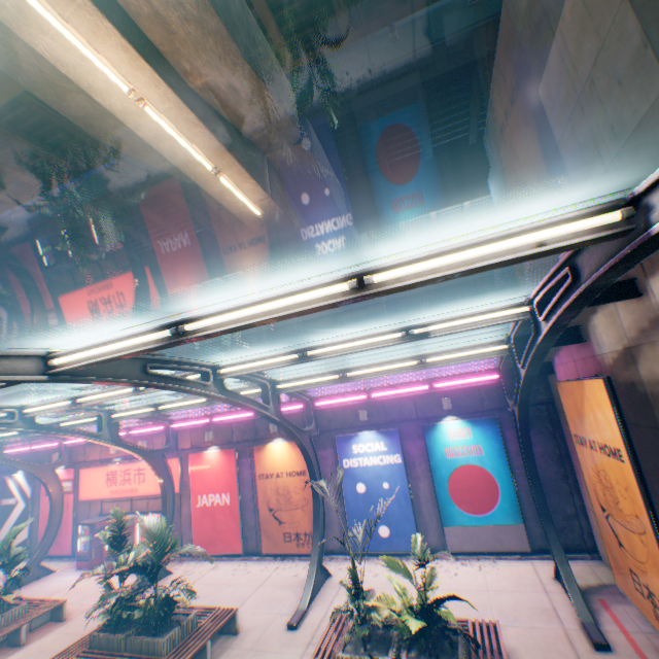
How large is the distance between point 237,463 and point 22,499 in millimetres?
14731

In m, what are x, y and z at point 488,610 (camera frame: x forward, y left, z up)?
(8.66, -4.18, -7.37)

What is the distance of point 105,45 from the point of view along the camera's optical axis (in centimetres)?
580

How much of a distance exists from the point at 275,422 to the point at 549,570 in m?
9.48

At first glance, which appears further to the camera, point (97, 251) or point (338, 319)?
point (338, 319)

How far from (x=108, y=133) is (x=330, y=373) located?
8.52 metres

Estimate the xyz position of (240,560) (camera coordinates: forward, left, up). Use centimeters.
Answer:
(1401, 379, -983)

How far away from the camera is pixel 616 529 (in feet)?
20.9

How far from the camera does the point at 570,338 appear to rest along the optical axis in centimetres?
821

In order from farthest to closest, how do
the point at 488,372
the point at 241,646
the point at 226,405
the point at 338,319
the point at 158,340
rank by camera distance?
the point at 338,319 → the point at 226,405 → the point at 488,372 → the point at 241,646 → the point at 158,340

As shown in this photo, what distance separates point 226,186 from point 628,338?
10.3 meters

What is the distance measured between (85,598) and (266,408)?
11111 mm

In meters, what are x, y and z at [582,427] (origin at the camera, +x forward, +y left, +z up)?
(6.95, -5.33, -2.07)

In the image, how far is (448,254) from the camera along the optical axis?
10.3 ft

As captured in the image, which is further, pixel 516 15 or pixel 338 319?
pixel 338 319

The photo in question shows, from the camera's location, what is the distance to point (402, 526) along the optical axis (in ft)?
40.1

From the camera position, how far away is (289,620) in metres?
9.23

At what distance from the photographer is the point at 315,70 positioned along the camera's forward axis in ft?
39.8

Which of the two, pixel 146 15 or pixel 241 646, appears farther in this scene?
pixel 241 646

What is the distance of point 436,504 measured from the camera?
1212cm

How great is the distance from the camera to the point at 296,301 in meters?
3.55

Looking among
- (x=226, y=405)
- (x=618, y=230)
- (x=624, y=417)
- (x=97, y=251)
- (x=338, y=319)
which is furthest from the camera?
(x=338, y=319)

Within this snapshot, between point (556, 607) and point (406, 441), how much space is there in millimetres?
5910
